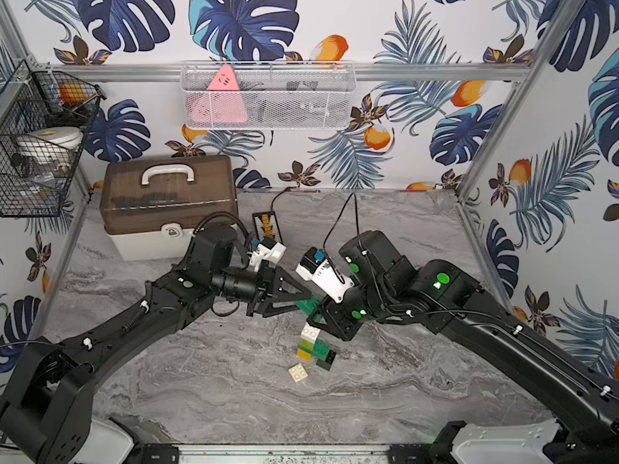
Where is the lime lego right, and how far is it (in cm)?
(321, 349), 85.8 cm
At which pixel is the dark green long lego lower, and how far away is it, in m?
(308, 306), 0.694 m
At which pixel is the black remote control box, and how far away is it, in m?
(267, 225), 1.125 m
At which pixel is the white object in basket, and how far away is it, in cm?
(57, 143), 81.3 cm
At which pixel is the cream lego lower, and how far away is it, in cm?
(298, 373), 86.0 cm
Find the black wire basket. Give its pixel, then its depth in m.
(26, 153), 0.820 m
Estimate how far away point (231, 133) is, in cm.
112.0
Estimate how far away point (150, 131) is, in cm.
111.6
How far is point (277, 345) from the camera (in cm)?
91.9
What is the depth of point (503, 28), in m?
0.885
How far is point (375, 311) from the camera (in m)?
0.576
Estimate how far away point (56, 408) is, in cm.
42.5
